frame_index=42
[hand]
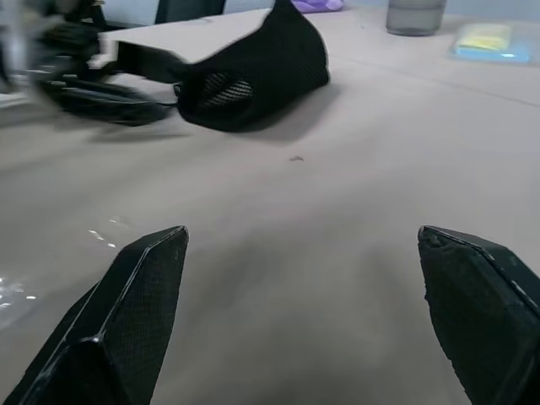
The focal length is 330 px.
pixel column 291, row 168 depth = 202 mm
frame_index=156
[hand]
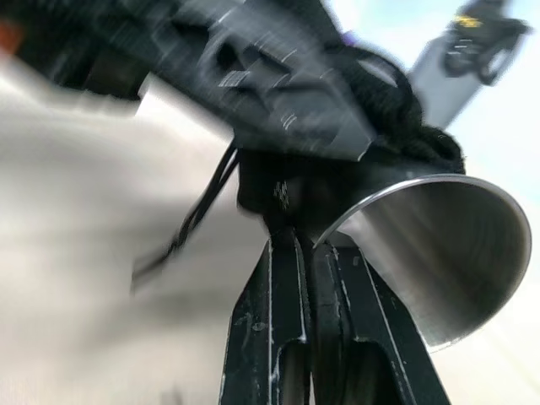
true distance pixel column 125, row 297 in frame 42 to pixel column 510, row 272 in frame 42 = 75 mm
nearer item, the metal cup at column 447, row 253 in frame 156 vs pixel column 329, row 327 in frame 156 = pixel column 329, row 327 in frame 156
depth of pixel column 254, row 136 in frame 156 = 75 mm
